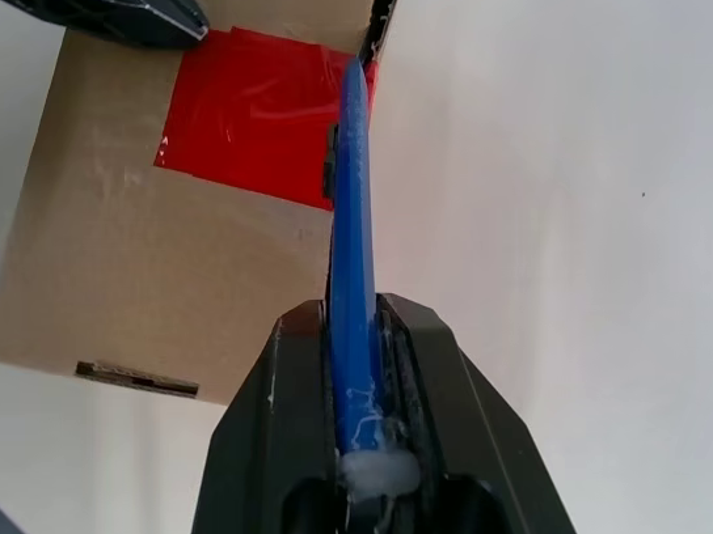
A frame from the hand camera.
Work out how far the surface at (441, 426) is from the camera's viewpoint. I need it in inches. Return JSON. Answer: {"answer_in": 2.5}
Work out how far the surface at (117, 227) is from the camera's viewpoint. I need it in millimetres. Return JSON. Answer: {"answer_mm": 135}
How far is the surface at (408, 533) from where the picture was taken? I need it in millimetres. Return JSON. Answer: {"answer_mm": 62}
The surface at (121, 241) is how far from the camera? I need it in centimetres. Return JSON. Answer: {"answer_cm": 13.4}
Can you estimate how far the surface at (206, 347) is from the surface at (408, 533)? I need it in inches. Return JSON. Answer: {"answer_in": 3.3}
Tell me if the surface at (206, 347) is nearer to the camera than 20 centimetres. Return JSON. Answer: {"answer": true}
